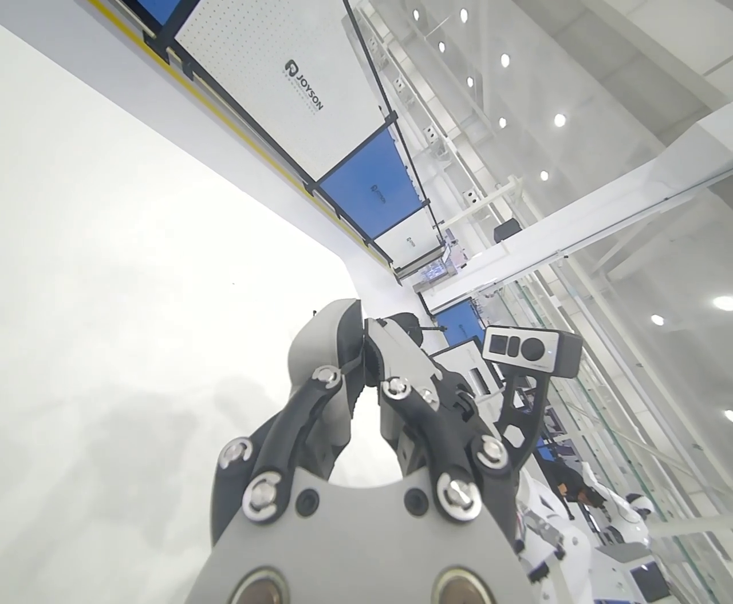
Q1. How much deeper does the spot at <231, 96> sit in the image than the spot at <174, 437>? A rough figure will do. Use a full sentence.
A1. In this image, the spot at <231, 96> is behind the spot at <174, 437> by roughly 1.4 metres.

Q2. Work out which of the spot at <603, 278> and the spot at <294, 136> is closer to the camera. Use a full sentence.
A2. Looking at the spot at <603, 278> and the spot at <294, 136>, what sits nearer the lens is the spot at <294, 136>.

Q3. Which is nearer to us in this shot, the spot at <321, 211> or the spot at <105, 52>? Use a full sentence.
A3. Between the spot at <321, 211> and the spot at <105, 52>, the one closer to the camera is the spot at <105, 52>.

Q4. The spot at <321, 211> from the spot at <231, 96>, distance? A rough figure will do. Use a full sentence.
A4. The spot at <321, 211> and the spot at <231, 96> sit about 1.1 metres from each other.

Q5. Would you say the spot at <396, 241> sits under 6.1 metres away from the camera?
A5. Yes.

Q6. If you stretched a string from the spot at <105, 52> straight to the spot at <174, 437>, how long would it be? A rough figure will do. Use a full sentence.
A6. Between the spot at <105, 52> and the spot at <174, 437>, the distance is 1.9 metres.

